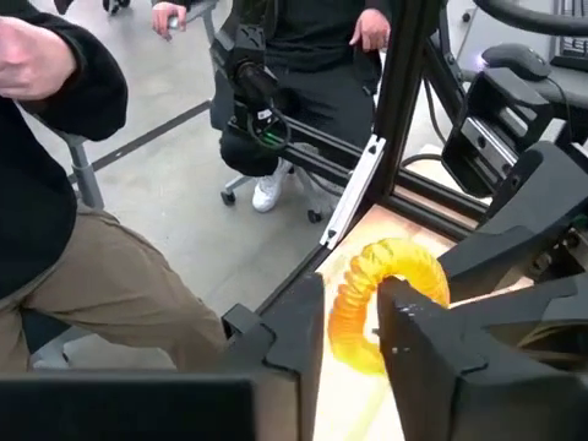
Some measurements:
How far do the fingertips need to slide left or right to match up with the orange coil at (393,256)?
Right by 1.2cm.

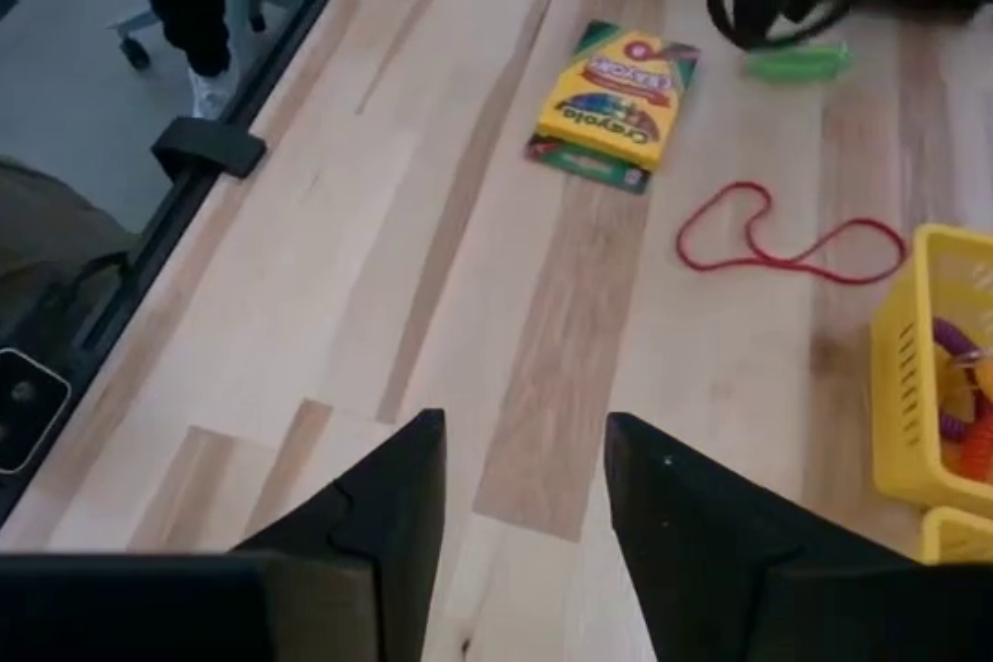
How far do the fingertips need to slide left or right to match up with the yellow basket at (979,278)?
Right by 20.8cm.

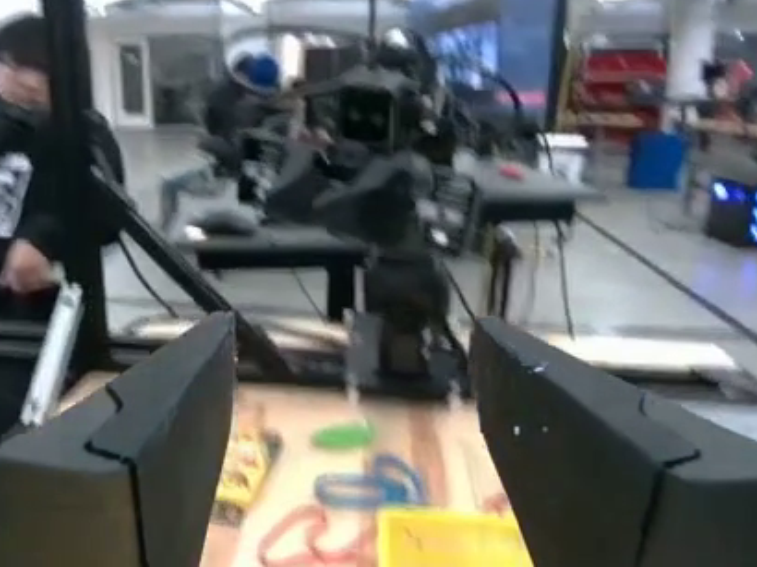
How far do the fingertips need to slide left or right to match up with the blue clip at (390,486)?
Right by 6.7cm.

